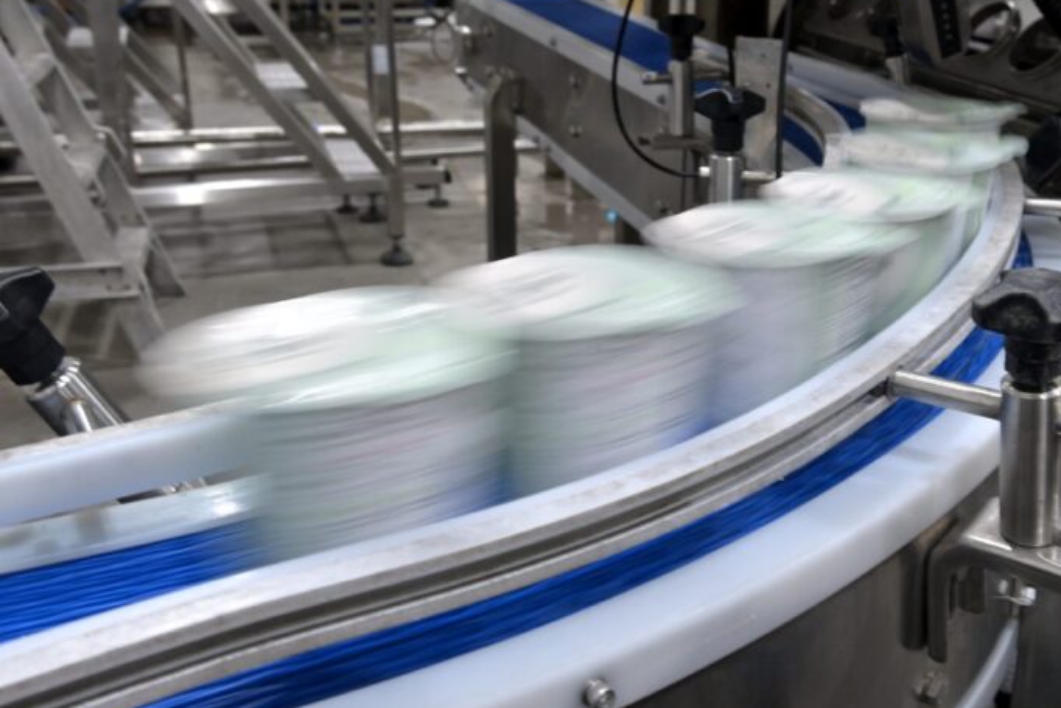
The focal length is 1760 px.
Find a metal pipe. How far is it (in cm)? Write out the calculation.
Position in the image: (1032, 466)
Opposite edges: (1030, 546), (1032, 392)
Span in pixels = sqrt((1032 - 1030)^2 + (546 - 392)^2) = 154 px
True span: about 8.1 cm
Depth = focal length * true span / span in pixels = 1760 * 8.1 / 154 = 92.6 cm
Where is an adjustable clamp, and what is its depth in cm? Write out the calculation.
Position in the image: (1027, 456)
Opposite edges: (943, 658), (1036, 269)
Span in pixels = sqrt((1036 - 943)^2 + (658 - 269)^2) = 400 px
True span: about 21.0 cm
Depth = focal length * true span / span in pixels = 1760 * 21.0 / 400 = 92.4 cm
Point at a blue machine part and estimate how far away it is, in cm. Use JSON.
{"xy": [637, 44], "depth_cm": 209.4}
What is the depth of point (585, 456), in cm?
91.0
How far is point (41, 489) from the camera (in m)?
0.93
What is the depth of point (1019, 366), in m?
0.91
